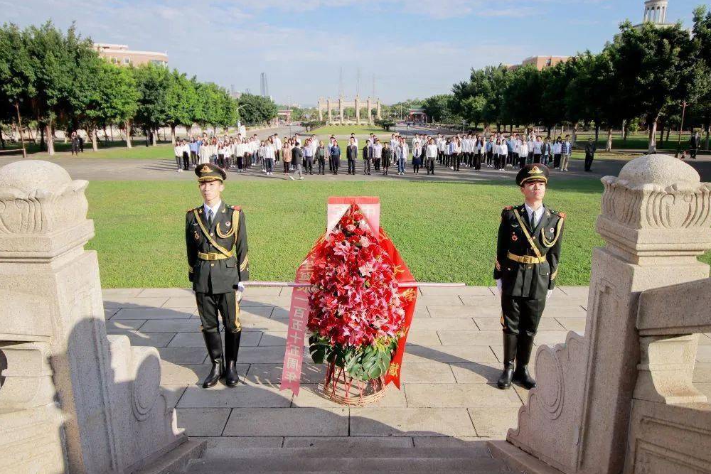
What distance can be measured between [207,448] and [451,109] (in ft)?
201

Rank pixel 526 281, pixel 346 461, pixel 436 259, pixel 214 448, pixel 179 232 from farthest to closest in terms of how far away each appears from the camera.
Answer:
pixel 179 232 → pixel 436 259 → pixel 526 281 → pixel 214 448 → pixel 346 461

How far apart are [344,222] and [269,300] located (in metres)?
3.34

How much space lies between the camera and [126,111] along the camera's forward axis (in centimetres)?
3781

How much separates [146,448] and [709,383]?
4.97 meters

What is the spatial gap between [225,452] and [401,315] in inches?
68.6

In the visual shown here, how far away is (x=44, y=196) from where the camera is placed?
2024 mm

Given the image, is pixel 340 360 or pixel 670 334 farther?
pixel 340 360

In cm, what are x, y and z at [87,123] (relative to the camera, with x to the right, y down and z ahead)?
(-2101, -891, 3822)

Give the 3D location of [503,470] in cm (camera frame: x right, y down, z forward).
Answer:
(89, 140, 293)

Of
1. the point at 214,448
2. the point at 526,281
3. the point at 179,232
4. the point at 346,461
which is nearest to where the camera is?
the point at 346,461

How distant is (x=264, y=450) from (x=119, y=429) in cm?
138

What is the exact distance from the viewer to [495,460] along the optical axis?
324 centimetres

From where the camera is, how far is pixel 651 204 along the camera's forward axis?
1.95 m

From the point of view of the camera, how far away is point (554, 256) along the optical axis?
4.64 metres

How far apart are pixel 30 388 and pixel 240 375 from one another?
295 centimetres

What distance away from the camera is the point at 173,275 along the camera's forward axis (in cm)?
823

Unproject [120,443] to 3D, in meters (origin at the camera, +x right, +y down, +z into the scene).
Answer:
(-1.25, 1.10, 2.61)

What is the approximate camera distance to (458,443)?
3862mm

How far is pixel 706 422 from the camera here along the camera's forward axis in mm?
1814

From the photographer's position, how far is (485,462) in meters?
3.17

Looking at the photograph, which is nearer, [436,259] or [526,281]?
[526,281]
